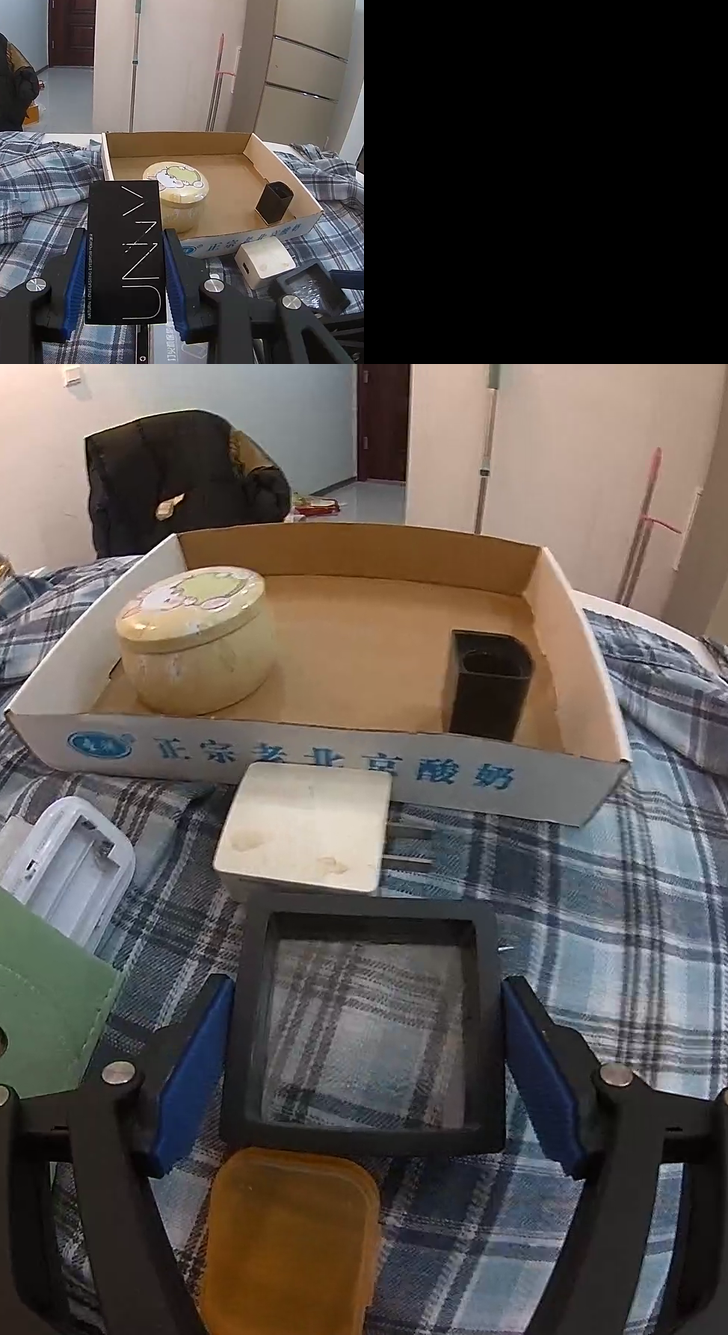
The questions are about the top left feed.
Give the depth of the round yellow tin near column 177, row 193 relative to the camera. In cm, please. Just the number.
24.6

Next, the distance between point column 78, row 149 and the black square cup near column 275, row 201. In cm, please. Just the number.
27.0

Is the long black eyebrow-powder box near column 125, row 250 out past 5 cm from the camera? Answer yes or no.
Yes

Which sits in front relative to the camera, point column 268, row 88 or the cardboard tray near column 272, row 167?
cardboard tray near column 272, row 167

